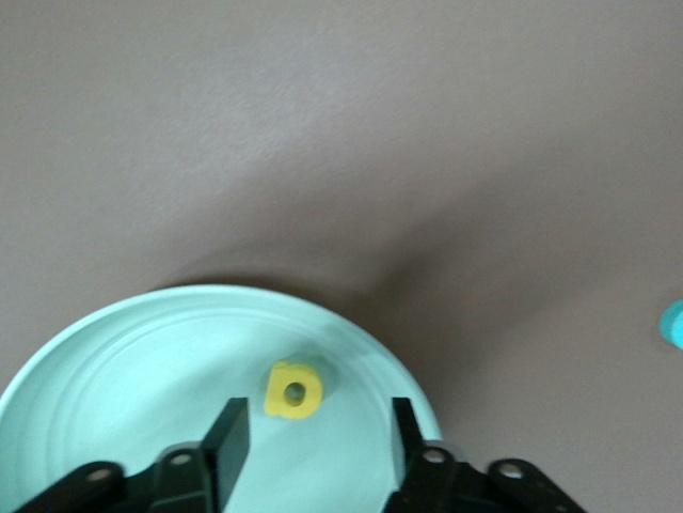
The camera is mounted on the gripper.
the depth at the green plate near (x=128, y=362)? 18.0 centimeters.
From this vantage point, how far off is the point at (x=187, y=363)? 18.5 centimeters.
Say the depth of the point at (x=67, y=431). 18.3 centimeters.
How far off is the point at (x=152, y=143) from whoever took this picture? 17.0 centimeters.
